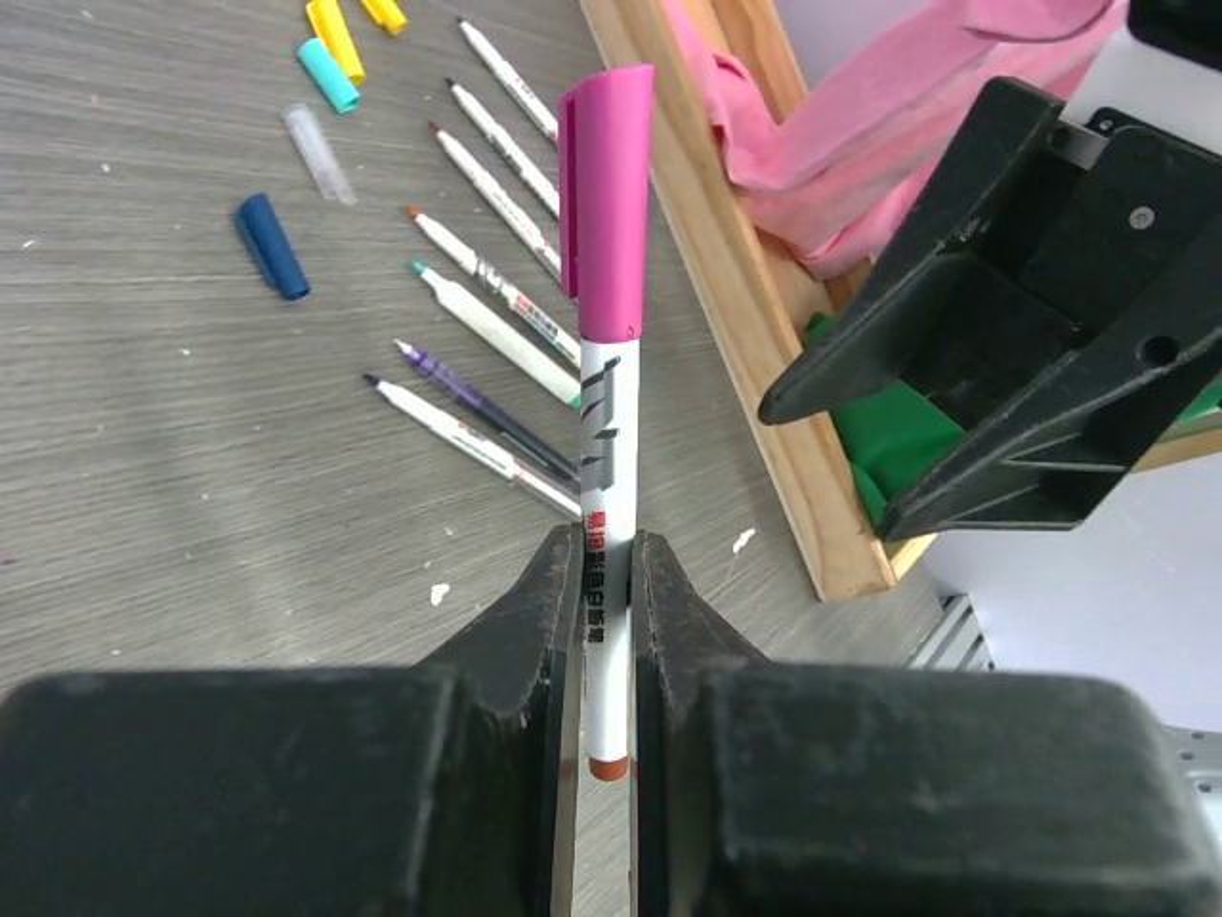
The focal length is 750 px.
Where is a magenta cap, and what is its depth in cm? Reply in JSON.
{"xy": [608, 106], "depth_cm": 10.8}
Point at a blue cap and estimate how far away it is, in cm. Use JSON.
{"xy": [256, 220], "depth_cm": 28.9}
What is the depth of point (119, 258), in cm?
25.6
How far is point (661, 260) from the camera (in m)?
0.510
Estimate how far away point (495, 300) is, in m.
0.382
